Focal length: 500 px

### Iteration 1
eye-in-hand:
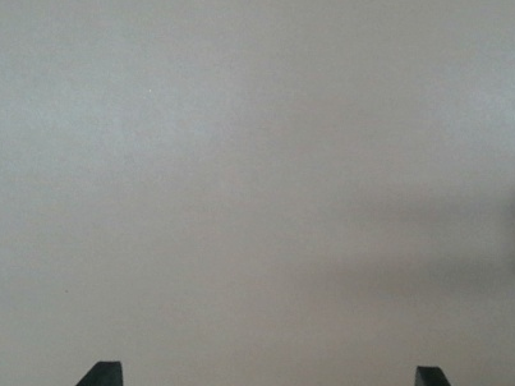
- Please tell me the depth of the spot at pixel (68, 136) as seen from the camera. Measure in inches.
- Roughly 23.6 inches from the viewpoint.
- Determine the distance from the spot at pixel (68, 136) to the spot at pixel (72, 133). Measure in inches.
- roughly 0.2 inches
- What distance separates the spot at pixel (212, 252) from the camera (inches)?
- That's 23.6 inches.

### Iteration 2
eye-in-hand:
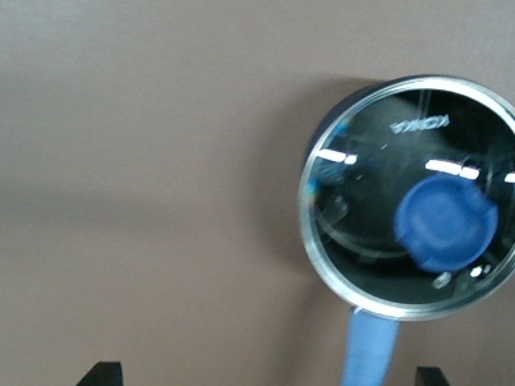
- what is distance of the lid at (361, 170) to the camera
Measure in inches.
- 14.8 inches from the camera.

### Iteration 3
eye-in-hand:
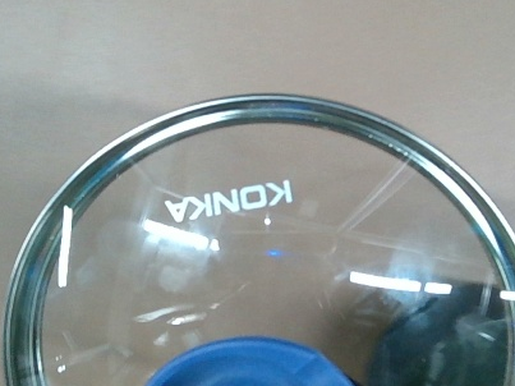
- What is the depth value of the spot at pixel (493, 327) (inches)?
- About 7.4 inches.
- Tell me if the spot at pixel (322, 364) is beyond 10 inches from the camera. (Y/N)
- N.

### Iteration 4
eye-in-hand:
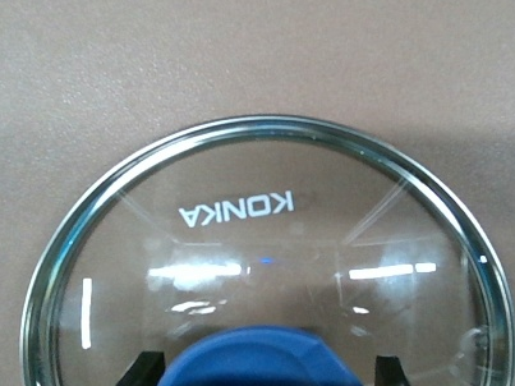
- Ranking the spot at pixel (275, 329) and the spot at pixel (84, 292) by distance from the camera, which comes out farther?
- The spot at pixel (84, 292), I'd say.

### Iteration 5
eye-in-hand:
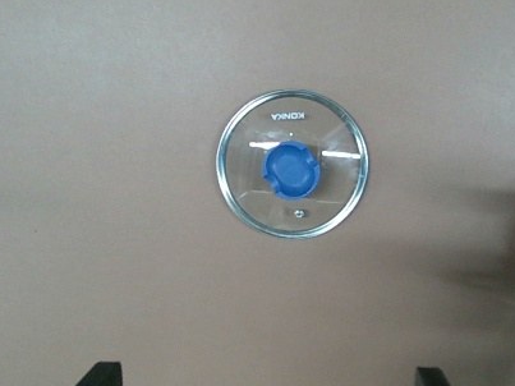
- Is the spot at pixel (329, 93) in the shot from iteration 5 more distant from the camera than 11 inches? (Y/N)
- Y.
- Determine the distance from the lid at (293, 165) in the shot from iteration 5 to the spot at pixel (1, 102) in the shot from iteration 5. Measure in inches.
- Approximately 13.7 inches.

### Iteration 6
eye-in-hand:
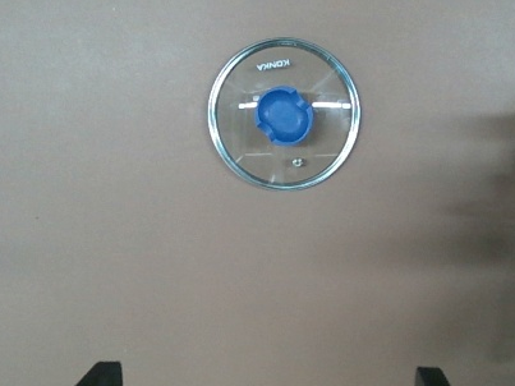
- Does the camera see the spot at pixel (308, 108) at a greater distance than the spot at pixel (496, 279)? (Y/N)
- N.
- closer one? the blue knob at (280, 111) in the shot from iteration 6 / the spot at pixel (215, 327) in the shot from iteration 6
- The blue knob at (280, 111) in the shot from iteration 6 is in front.
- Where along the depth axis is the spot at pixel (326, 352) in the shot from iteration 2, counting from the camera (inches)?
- 18.1 inches from the camera.
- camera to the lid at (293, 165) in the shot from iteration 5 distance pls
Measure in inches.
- It's about 20.6 inches away.
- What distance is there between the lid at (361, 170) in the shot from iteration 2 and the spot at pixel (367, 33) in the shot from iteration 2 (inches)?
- About 4.4 inches apart.
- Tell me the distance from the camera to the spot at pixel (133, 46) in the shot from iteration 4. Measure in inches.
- I'd estimate 6.8 inches.
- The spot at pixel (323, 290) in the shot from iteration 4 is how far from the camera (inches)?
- 7.0 inches from the camera.
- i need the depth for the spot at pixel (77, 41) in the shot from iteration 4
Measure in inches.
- Its depth is about 6.8 inches.
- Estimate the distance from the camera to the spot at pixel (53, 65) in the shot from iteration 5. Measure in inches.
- The camera is 23.0 inches from the spot at pixel (53, 65) in the shot from iteration 5.
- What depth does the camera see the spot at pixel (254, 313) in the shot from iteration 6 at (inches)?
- Roughly 24.5 inches from the viewpoint.
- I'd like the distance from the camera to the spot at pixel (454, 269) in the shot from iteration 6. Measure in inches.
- Its depth is about 23.5 inches.
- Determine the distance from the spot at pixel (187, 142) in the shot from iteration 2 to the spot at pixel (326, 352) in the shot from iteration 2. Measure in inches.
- Straight line: 9.1 inches.
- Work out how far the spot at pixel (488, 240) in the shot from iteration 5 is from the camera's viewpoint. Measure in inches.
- About 22.6 inches from the camera.
